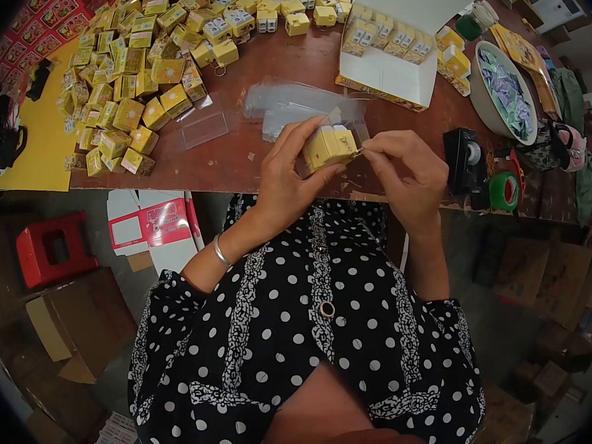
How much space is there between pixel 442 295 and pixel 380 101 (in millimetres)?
395

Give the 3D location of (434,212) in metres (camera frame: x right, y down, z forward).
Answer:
(0.154, -0.009, 0.222)

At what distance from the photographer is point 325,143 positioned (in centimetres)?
25.1

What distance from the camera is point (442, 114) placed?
16.68 inches

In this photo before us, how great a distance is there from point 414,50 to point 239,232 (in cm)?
52.6

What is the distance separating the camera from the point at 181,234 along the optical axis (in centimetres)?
79.4

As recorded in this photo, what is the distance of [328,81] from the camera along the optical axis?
1.279 ft

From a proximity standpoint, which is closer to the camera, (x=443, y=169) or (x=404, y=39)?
(x=443, y=169)

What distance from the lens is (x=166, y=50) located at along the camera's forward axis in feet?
0.927

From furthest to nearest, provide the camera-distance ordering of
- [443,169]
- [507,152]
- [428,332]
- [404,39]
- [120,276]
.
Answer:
[120,276] → [507,152] → [404,39] → [428,332] → [443,169]

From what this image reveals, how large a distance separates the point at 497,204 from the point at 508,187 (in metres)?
0.063

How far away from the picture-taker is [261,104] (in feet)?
1.249

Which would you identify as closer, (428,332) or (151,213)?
(428,332)

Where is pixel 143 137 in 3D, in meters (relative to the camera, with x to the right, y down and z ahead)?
(-0.284, -0.153, 0.334)

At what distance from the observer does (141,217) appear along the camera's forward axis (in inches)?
30.40

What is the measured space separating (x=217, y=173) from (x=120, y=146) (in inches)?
7.93

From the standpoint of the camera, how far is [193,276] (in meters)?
0.323

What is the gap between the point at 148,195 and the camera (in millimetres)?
780

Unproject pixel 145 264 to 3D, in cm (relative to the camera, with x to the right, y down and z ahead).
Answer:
(-66.1, 19.0, 83.6)

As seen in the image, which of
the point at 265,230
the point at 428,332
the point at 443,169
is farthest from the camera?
the point at 265,230

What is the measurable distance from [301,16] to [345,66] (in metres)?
0.151

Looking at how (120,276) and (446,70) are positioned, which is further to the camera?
(120,276)

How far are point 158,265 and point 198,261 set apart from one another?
646 mm
